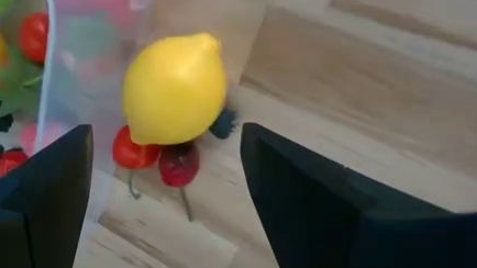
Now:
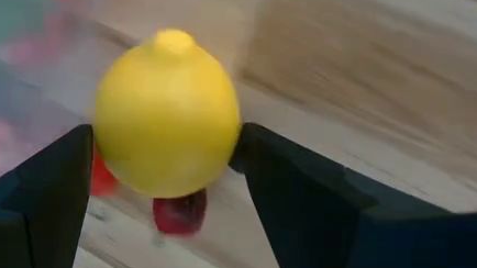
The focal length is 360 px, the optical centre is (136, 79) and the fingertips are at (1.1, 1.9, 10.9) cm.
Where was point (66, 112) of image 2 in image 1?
[112, 116]
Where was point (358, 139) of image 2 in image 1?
[325, 123]
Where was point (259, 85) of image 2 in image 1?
[253, 85]
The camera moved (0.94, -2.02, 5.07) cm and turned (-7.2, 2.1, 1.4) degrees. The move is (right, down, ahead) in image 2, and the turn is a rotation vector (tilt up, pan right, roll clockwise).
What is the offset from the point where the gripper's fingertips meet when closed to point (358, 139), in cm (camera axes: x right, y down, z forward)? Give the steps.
In image 1: (325, 123)
Lens distortion: small
With the camera's turn undone = (325, 123) rotated by (7.2, -2.1, -1.4) degrees = (308, 73)
Disparity in y = 73 - 139 = -66 px
Pixels from centre = 73 - 79 = -6 px
Depth = (focal length * move down - pixels from centre * move ahead) / disparity = (360 * (-2.02) - (-6) * 5.07) / (-66) = (-727.2 - (-30.42)) / (-66) = -696.78 / (-66) = 10.6 cm
Right of the camera = (x - centre x) * depth / focal length = (358 - 136) * 10.6 / 360 = 6.5 cm
Down from the camera = (y - centre y) * depth / focal length = (139 - 79) * 10.6 / 360 = 1.8 cm
Offset = (right, down, depth) - fingertips = (6.5, 1.8, 10.6) - (1.1, 1.9, 10.9) = (5.4, -0.1, -0.3) cm
Between the fingers? no
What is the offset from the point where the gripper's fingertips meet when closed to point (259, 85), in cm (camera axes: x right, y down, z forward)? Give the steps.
In image 1: (253, 85)
Lens distortion: small
With the camera's turn undone = (253, 85) rotated by (7.2, -2.1, -1.4) degrees = (239, 37)
Disparity in y = 37 - 85 = -48 px
Pixels from centre = 37 - 79 = -42 px
Depth = (focal length * move down - pixels from centre * move ahead) / disparity = (360 * (-2.02) - (-42) * 5.07) / (-48) = (-727.2 - (-212.94)) / (-48) = -514.26 / (-48) = 10.7 cm
Right of the camera = (x - centre x) * depth / focal length = (259 - 136) * 10.7 / 360 = 3.7 cm
Down from the camera = (y - centre y) * depth / focal length = (85 - 79) * 10.7 / 360 = 0.2 cm
Offset = (right, down, depth) - fingertips = (3.7, 0.2, 10.7) - (1.1, 1.9, 10.9) = (2.6, -1.7, -0.2) cm
Between the fingers? maybe
